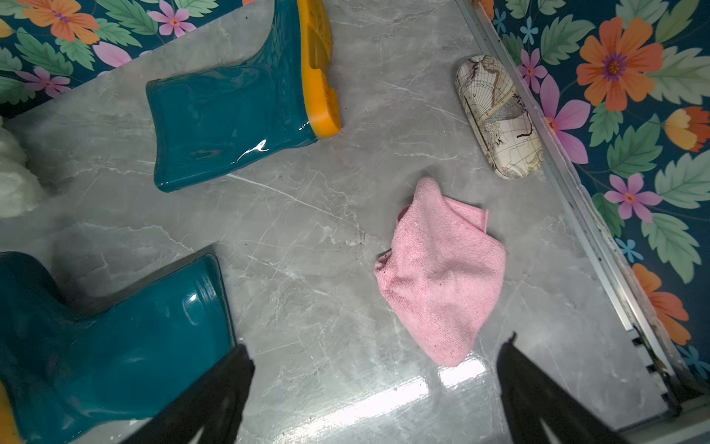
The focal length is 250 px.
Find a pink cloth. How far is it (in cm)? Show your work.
Pixel: (440, 272)
Opposite edges: (409, 332), (474, 207)
Span in the image = sqrt((474 - 409)^2 + (332 - 207)^2) = 141 px
True span ≈ 16.8 cm
Distance = focal length * true span / span in the image = 250 * 16.8 / 141 = 29.8 cm
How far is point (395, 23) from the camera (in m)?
0.382
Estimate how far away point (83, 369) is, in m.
0.312
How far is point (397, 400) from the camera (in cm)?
30.3
